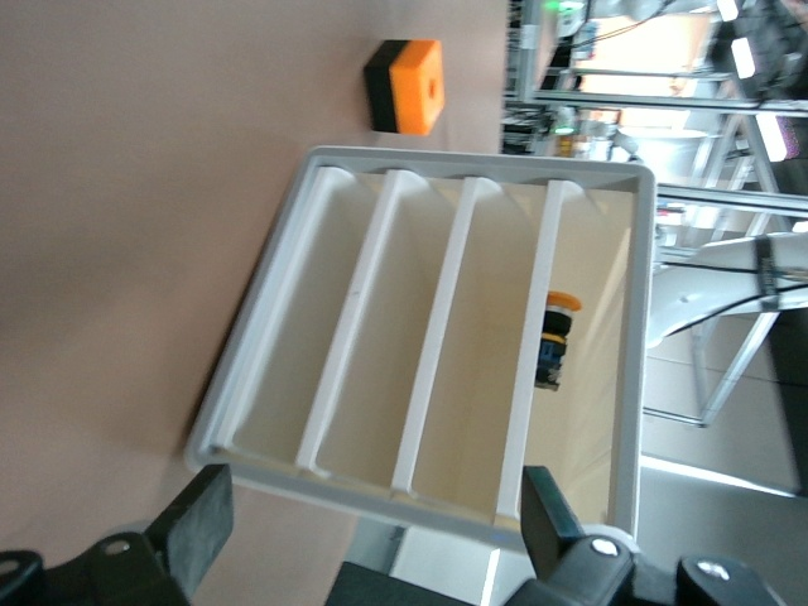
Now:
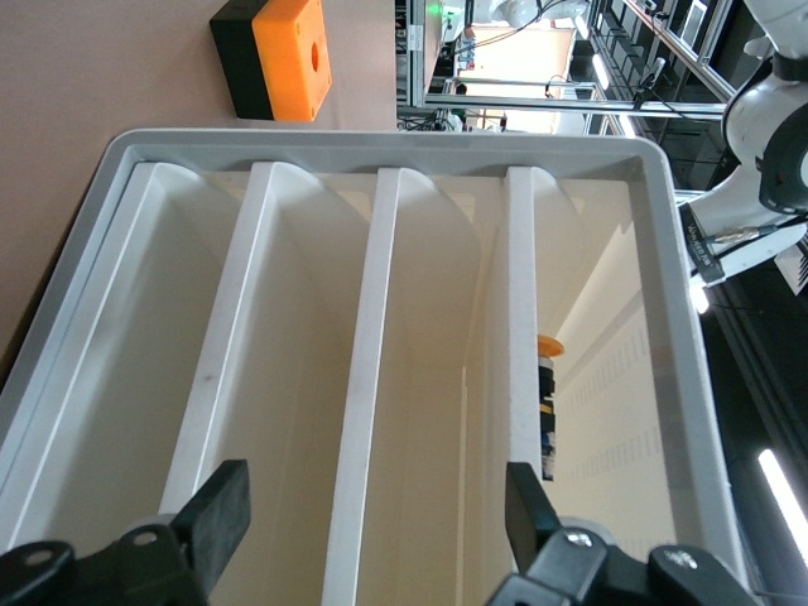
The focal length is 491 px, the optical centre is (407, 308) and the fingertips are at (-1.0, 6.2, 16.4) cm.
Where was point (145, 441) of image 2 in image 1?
[307, 344]
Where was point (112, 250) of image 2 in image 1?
[302, 224]
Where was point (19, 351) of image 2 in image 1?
[247, 292]
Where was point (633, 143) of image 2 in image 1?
[636, 167]
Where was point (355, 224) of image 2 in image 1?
[448, 212]
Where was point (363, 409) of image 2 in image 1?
[434, 343]
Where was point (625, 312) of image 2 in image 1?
[619, 289]
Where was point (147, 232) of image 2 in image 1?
[321, 212]
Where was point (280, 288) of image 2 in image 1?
[397, 252]
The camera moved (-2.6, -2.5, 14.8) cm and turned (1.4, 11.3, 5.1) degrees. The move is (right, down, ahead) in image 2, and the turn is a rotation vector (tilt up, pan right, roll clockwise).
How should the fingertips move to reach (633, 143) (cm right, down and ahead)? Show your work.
In image 1: (636, 167)
Lens distortion: small
Corrected for the turn = (636, 167) rotated by (-1.4, -11.3, -5.1) degrees = (514, 174)
Parallax in x = 514 − 633 = -119 px
Pixels from centre = 514 − 407 = 107 px
Depth = (focal length × move right − pixels from centre × move ahead) ÷ parallax = (491 × (-2.6) − 107 × 14.8) ÷ (-119) = (-1276.6 − 1583.6) ÷ (-119) = -2860.2 ÷ (-119) = 24.0 cm
Right of the camera = (x − centre x) × depth ÷ focal length = (633 − 407) × 24.0 ÷ 491 = 11.0 cm
Down from the camera = (y − centre y) × depth ÷ focal length = (143 − 308) × 24.0 ÷ 491 = -8.1 cm
Offset = (right, down, depth) − fingertips = (11.0, -8.1, 24.0) − (-1.0, 6.2, 16.4) = (12.0, -14.3, 7.6) cm
If I closed now, would that point be between the fingertips? no
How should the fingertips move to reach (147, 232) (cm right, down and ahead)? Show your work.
In image 1: (321, 212)
Lens distortion: small
Corrected for the turn = (321, 212) rotated by (-1.4, -11.3, -5.1) degrees = (209, 232)
Parallax in x = 209 − 147 = 62 px
Pixels from centre = 209 − 407 = -198 px
Depth = (focal length × move right − pixels from centre × move ahead) ÷ parallax = (491 × (-2.6) − (-198) × 14.8) ÷ 62 = (-1276.6 − (-2930.4)) ÷ 62 = 1653.8 ÷ 62 = 26.7 cm
Right of the camera ≈ -14.4 cm
Down from the camera ≈ -4.1 cm
Offset = (right, down, depth) − fingertips = (-14.4, -4.1, 26.7) − (-1.0, 6.2, 16.4) = (-13.4, -10.3, 10.3) cm
If I closed now, would that point be between the fingertips? no
